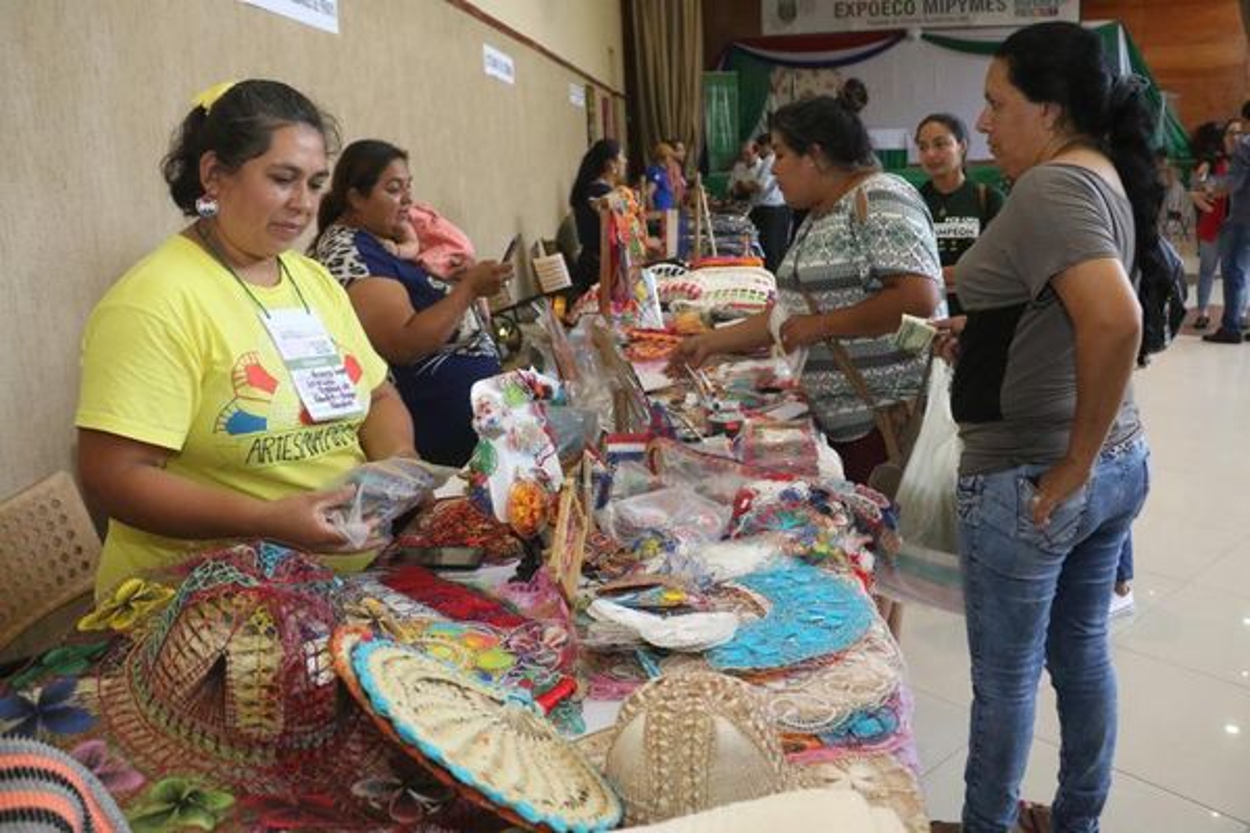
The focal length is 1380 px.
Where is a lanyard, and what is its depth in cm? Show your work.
Position in the image: (236, 275)
Endpoints: (194, 225), (311, 311)
Span in the image = √((311 − 194)² + (311 − 225)²) = 145 px
Actual span ≈ 19.4 cm
Depth = focal length × actual span ÷ span in the image = 1380 × 19.4 ÷ 145 = 184.6 cm
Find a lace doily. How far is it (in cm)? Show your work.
Position in the image: (796, 619)
Endpoints: (709, 657), (861, 592)
Span in the image = √((861 − 709)² + (657 − 592)²) = 165 px
Actual span ≈ 20.6 cm
Depth = focal length × actual span ÷ span in the image = 1380 × 20.6 ÷ 165 = 172.3 cm
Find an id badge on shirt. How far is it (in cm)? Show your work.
Position in the image: (313, 365)
Endpoints: (280, 311), (344, 415)
Span in the image = √((344 − 280)² + (415 − 311)²) = 122 px
Actual span ≈ 16.7 cm
Depth = focal length × actual span ÷ span in the image = 1380 × 16.7 ÷ 122 = 188.9 cm
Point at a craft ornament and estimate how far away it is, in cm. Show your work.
Position in the image: (515, 450)
Endpoints: (511, 371), (521, 536)
Span in the image = √((521 − 511)² + (536 − 371)²) = 165 px
Actual span ≈ 21.2 cm
Depth = focal length × actual span ÷ span in the image = 1380 × 21.2 ÷ 165 = 177.3 cm
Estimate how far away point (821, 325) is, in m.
2.521
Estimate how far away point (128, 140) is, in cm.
247.1
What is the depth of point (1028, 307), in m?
1.949
